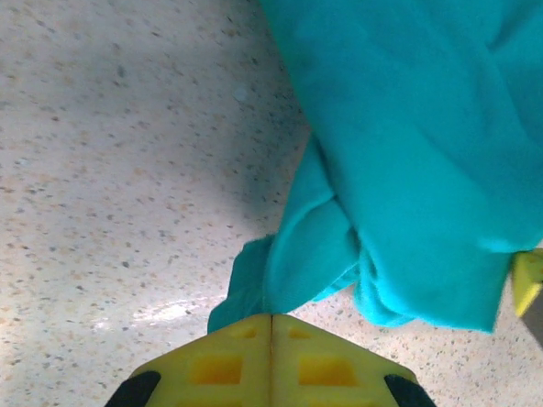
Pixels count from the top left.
**What's the spatial distance between the spot at pixel (14, 304) and the spot at pixel (7, 363) (centimetres)?**
3.6

**what's the real distance the spot at pixel (200, 49) to the spot at pixel (336, 156)
Measure in centimetres.**
9.7

**How distant is the spot at pixel (313, 320) from the spot at pixel (105, 276) (centimetres)?**
13.4

**Compute the depth of the spot at pixel (313, 320) in camera coordinates. Measure in centimetres.**
23.9

